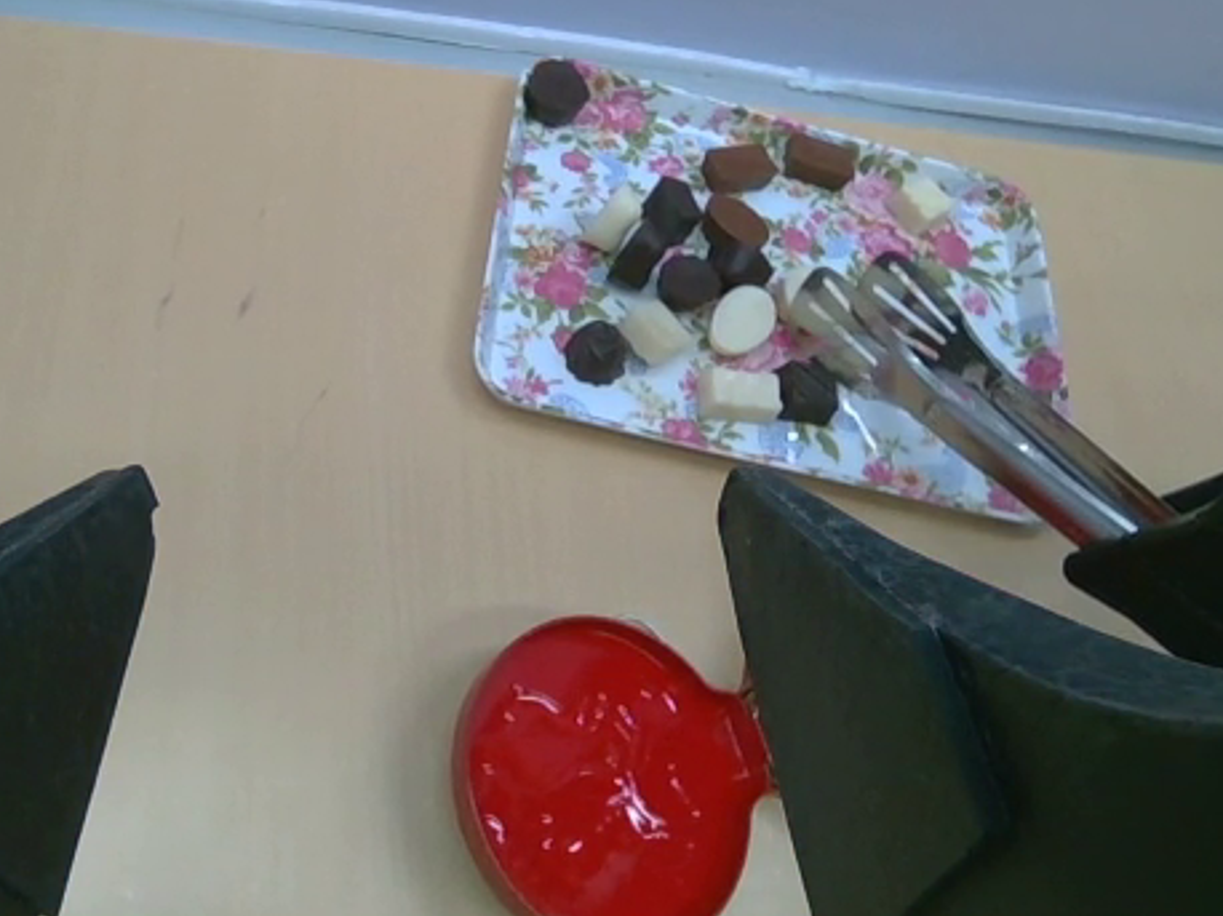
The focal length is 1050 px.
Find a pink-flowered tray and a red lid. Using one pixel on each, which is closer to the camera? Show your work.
Pink-flowered tray: pixel (639, 132), depth ≈ 55.3 cm
Red lid: pixel (610, 773), depth ≈ 36.5 cm
Comparison: 36.5 < 55.3
Closer to the camera: red lid
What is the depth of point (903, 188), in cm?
55.5
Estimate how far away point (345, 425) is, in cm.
43.6
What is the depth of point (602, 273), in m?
0.501
